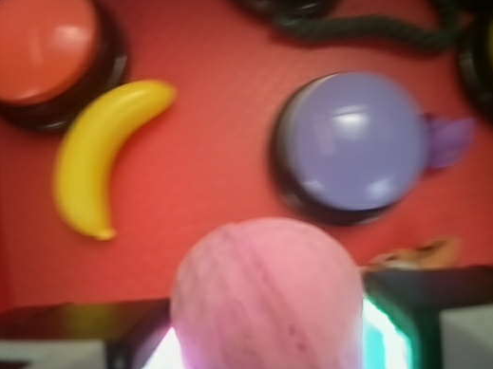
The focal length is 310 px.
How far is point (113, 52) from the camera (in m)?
0.168
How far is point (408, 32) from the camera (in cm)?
19.5
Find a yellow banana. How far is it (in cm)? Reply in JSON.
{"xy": [95, 137], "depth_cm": 15.6}
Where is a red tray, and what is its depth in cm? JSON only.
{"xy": [190, 175], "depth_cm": 18.2}
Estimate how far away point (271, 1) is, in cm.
18.4
